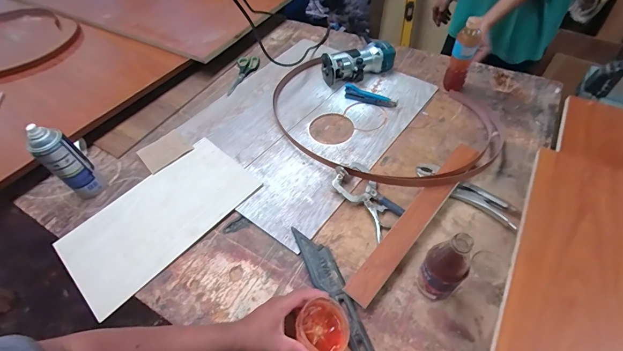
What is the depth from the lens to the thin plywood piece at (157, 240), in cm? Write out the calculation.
Edge pixels: (75, 284), (228, 155)
True span across the line of sight ≈ 42.2 cm
Span in pixels = √((228 − 75)² + (284 − 155)²) = 200 px
Focal length ≈ 320 px
Distance = focal length × true span ÷ span in pixels = 320 × 42.2 ÷ 200 = 67.5 cm
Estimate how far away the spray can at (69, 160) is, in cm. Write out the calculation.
Edge pixels: (27, 125), (99, 193)
True span across the line of sight ≈ 20.8 cm
Span in pixels = √((99 − 27)² + (193 − 125)²) = 99 px
Distance = focal length × true span ÷ span in pixels = 320 × 20.8 ÷ 99 = 67.2 cm
